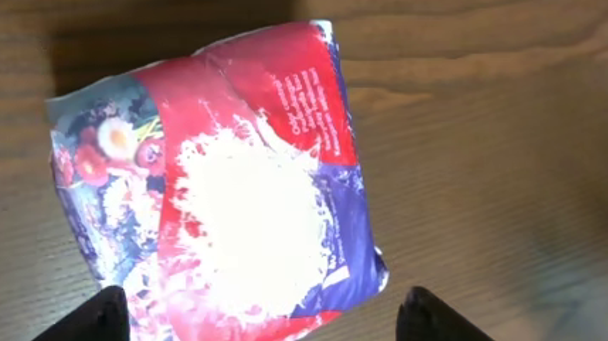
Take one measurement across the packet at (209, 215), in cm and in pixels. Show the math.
Actual size ≈ 11.5 cm
Edges: (84, 257), (358, 167)
Apparent size = √((358 - 84)² + (257 - 167)²) = 288 px
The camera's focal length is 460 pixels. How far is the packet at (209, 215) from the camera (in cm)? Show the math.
Distance from the camera = focal length · actual size / apparent size = 460 · 11.5 / 288 = 18.4 cm
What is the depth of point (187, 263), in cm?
17.3
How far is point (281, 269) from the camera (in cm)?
18.6
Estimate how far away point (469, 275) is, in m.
0.306
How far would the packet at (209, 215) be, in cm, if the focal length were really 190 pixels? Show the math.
Distance from the camera = focal length · actual size / apparent size = 190 · 11.5 / 288 = 7.6 cm
